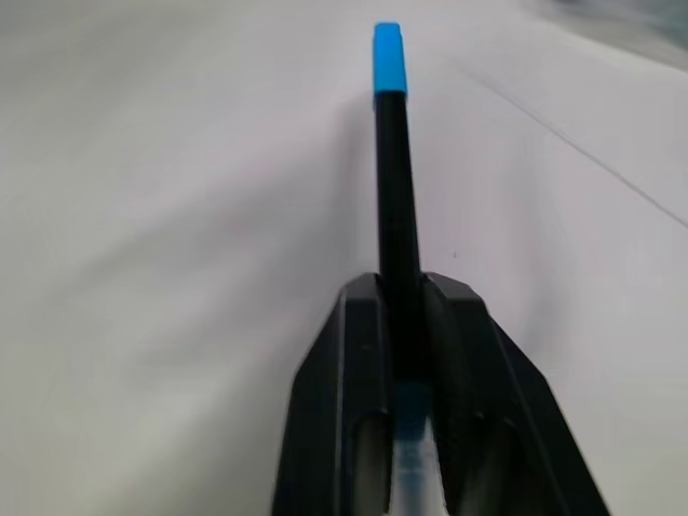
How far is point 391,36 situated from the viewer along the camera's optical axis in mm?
116

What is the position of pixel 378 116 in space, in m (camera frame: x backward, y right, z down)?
(-0.108, 0.009, -0.036)

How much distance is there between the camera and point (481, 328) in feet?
0.226

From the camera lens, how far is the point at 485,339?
0.222 feet

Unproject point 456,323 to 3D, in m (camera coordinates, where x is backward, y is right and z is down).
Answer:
(-0.070, 0.018, 0.011)

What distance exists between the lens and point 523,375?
0.066 meters

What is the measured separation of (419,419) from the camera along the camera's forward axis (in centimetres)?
7.8

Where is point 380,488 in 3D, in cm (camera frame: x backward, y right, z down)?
(-6.7, 0.6, 3.7)

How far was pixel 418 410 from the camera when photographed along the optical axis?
78mm

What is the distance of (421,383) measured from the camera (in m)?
0.077

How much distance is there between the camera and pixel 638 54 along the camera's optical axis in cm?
29.3

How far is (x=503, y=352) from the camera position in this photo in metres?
0.066
